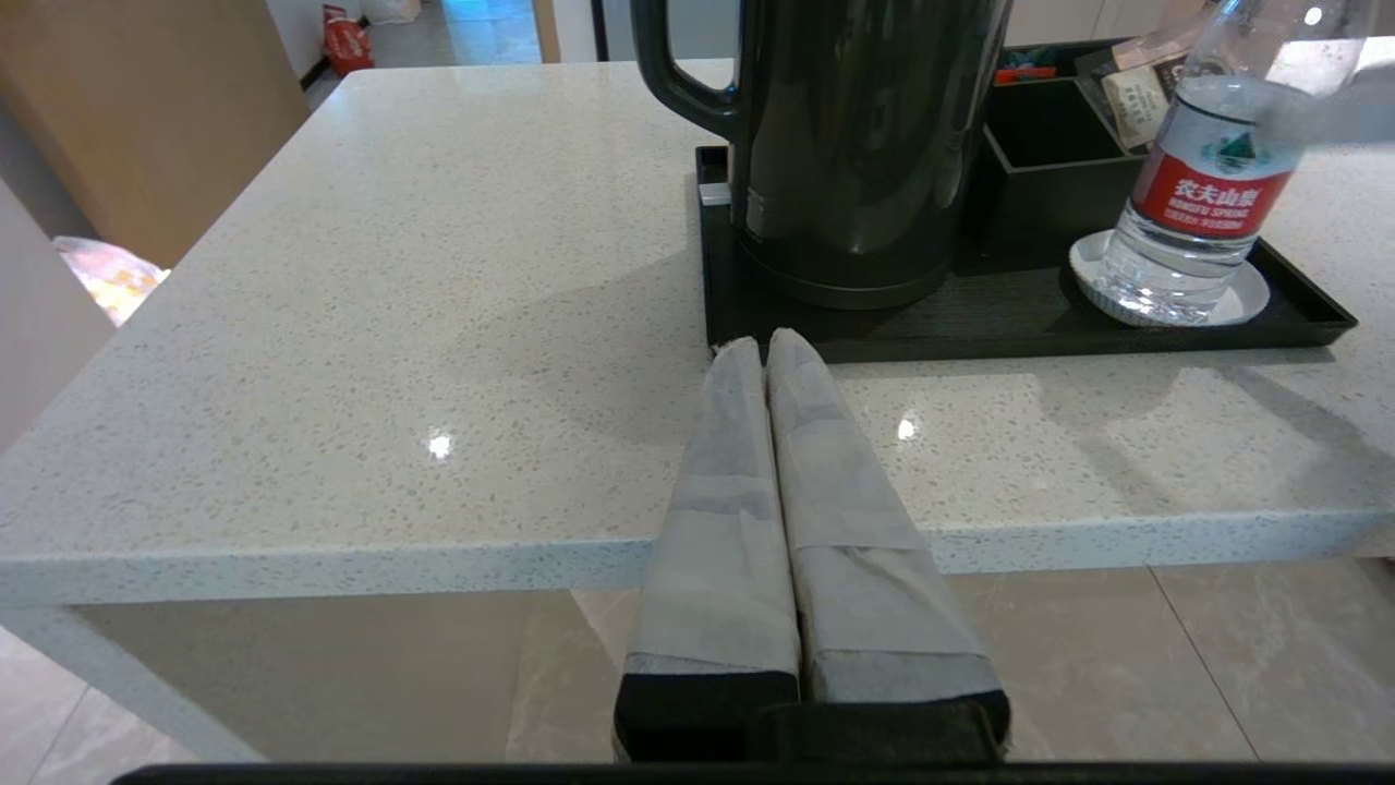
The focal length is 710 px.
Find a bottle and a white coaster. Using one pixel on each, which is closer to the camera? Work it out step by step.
Bottle: at (1276, 50), depth ≈ 29.8 cm
White coaster: at (1242, 303), depth ≈ 41.0 cm
Compare the depths: 29.8 < 41.0
Closer: bottle
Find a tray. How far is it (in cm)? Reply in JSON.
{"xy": [1009, 309], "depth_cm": 41.8}
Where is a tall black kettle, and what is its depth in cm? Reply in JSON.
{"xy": [845, 112], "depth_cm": 33.0}
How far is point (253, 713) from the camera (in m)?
0.467
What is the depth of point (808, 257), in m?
0.390
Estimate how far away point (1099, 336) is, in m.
0.390
